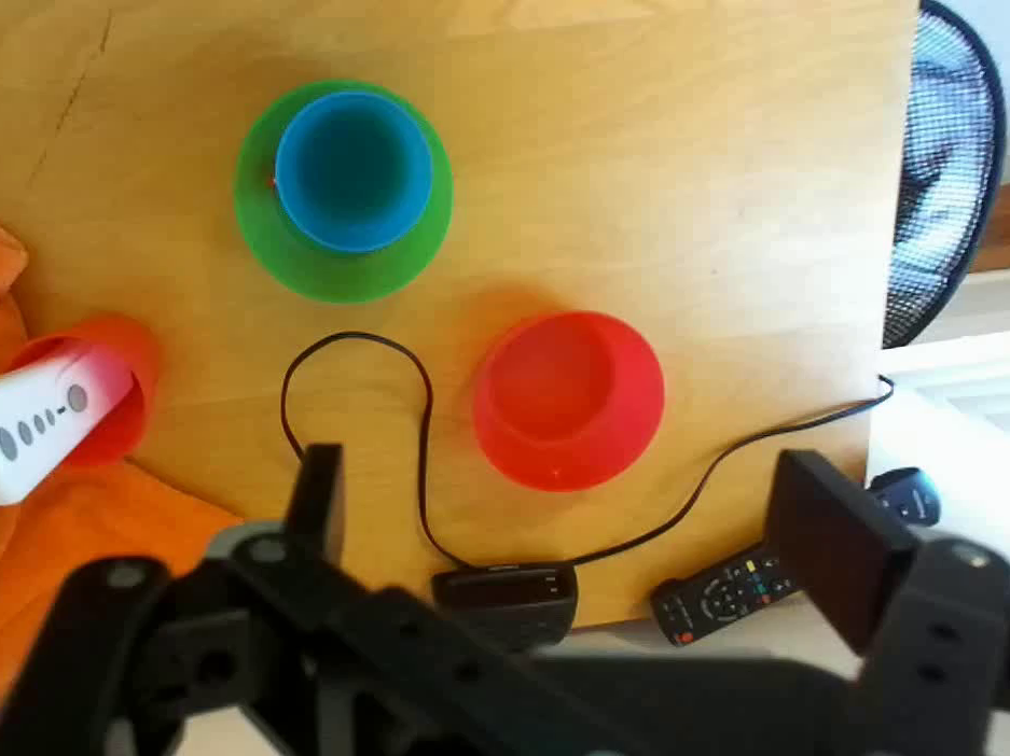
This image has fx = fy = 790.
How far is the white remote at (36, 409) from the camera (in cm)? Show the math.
True span ≈ 5.1 cm
Edge pixels: (20, 369), (58, 464)
Span in the image = sqrt((58 - 20)^2 + (464 - 369)^2) = 102 px
Distance = focal length * true span / span in the image = 790 * 5.1 / 102 = 39.5 cm
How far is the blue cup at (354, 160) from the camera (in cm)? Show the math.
True span ≈ 7.6 cm
Edge pixels: (354, 92), (354, 253)
Span in the image = 253 - 92 = 161 px
Distance = focal length * true span / span in the image = 790 * 7.6 / 161 = 37.3 cm
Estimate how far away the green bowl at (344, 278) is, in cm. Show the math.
True span ≈ 12.2 cm
Edge pixels: (234, 192), (452, 192)
Span in the image = 452 - 234 = 218 px
Distance = focal length * true span / span in the image = 790 * 12.2 / 218 = 44.2 cm
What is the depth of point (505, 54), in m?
0.45
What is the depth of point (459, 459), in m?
0.54
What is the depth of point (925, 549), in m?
0.12
